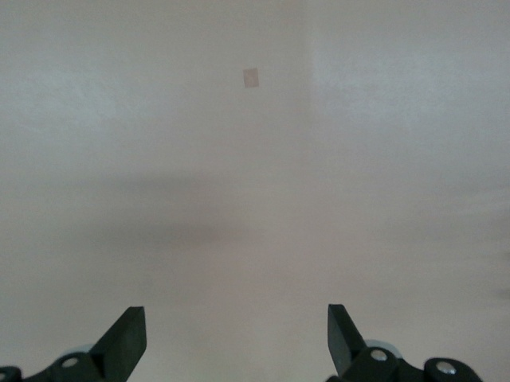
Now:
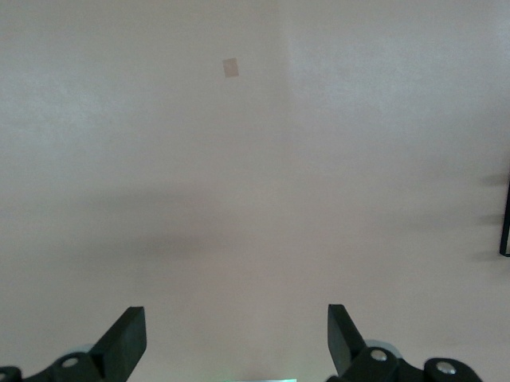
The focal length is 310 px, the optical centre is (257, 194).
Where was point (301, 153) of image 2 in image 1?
[319, 172]
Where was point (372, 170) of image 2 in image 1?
[394, 194]
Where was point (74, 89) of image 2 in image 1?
[90, 92]
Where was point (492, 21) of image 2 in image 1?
out of view
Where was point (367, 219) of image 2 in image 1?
[385, 244]
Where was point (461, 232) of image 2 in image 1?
[487, 266]
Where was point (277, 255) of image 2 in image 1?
[287, 274]
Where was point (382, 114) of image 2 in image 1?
[408, 135]
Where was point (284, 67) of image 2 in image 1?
[308, 80]
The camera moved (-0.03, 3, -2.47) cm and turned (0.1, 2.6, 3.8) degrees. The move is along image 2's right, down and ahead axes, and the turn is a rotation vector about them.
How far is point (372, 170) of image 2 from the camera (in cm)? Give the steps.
Match in image 1: (394, 194)
Lens distortion: small
With the camera's turn undone = (394, 194) rotated by (-0.1, -2.6, -3.8) degrees = (377, 186)
Shift in y = 186 − 170 = 16 px
Pixels from centre = 186 − 194 = -8 px
Depth = (focal length × move down − pixels from centre × move ahead) / shift = (310 × 3 − (-8) × (-2.47)) / 16 = (930 − 19.76) / 16 = 910.24 / 16 = 56.9 cm
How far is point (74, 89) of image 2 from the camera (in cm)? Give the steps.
Match in image 1: (90, 92)
Lens distortion: small
With the camera's turn undone = (90, 92) rotated by (-0.1, -2.6, -3.8) degrees = (65, 102)
Shift in y = 102 − 89 = 13 px
Pixels from centre = 102 − 194 = -92 px
Depth = (focal length × move down − pixels from centre × move ahead) / shift = (310 × 3 − (-92) × (-2.47)) / 13 = (930 − 227.24) / 13 = 702.76 / 13 = 54.1 cm
